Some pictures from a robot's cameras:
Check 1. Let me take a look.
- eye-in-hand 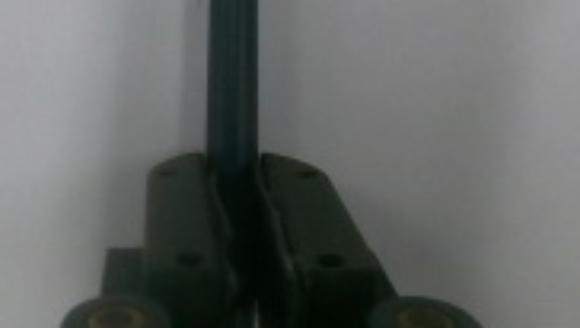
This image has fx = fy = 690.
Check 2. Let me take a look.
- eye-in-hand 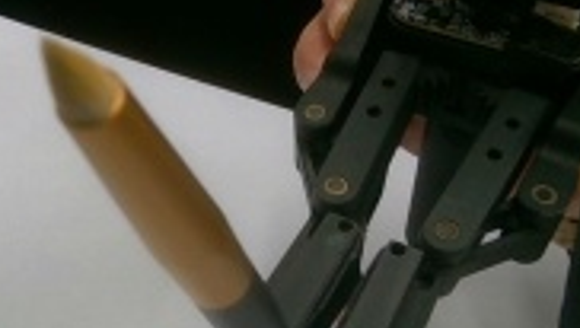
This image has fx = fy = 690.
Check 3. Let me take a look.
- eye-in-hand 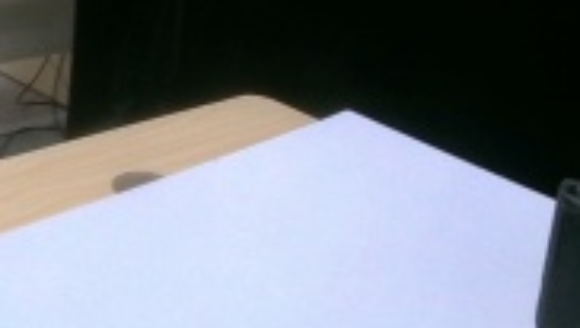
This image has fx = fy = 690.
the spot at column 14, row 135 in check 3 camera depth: 1.835 meters.
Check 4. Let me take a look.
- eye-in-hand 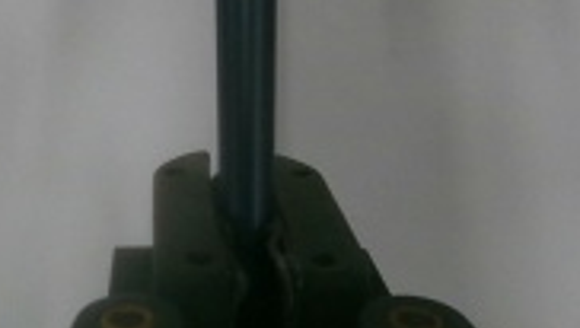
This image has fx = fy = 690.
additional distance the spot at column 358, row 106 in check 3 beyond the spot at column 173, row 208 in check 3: 0.976 meters.
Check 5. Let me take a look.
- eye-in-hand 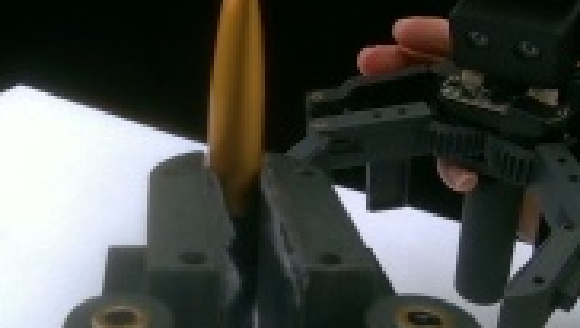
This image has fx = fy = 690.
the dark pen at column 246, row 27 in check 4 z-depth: 0.077 meters.
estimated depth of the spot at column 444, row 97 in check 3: 1.309 meters.
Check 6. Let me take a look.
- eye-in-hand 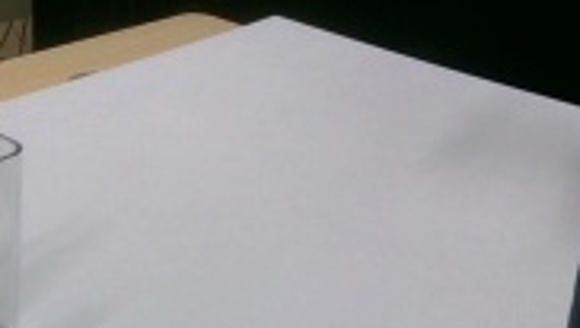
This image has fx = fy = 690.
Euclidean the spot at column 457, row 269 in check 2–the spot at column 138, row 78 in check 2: 0.348 meters.
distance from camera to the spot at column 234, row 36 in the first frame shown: 0.103 meters.
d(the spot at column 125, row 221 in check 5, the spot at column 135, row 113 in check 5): 0.927 meters.
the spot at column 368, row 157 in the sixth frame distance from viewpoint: 0.473 meters.
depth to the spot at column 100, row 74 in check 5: 1.318 meters.
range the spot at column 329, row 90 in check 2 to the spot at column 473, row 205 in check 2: 0.045 meters.
